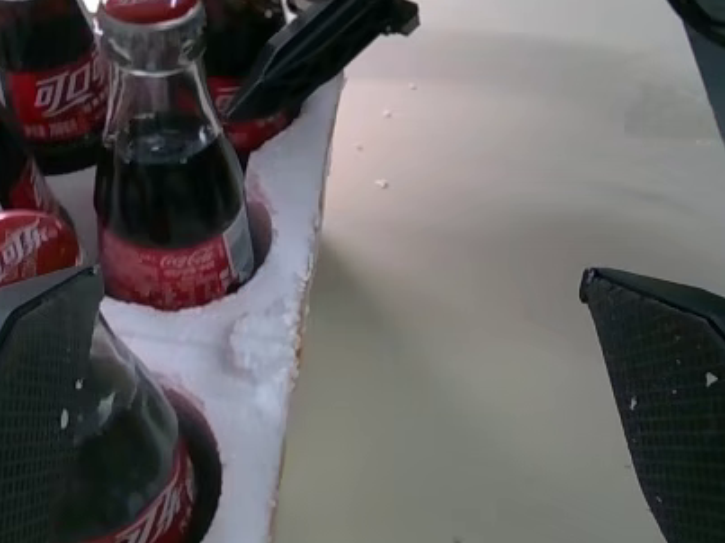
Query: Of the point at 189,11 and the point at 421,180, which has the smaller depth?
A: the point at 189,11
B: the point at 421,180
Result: A
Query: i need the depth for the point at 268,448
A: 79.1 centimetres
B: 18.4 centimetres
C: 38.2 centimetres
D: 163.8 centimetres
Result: B
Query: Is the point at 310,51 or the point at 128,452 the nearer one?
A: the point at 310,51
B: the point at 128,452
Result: B
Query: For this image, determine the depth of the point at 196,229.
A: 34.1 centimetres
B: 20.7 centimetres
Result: B
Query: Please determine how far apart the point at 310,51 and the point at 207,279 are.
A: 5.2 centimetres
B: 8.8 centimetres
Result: B
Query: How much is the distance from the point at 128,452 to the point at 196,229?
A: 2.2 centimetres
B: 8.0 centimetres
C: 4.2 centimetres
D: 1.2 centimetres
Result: B
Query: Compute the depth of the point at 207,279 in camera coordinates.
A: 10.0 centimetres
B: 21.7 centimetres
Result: B
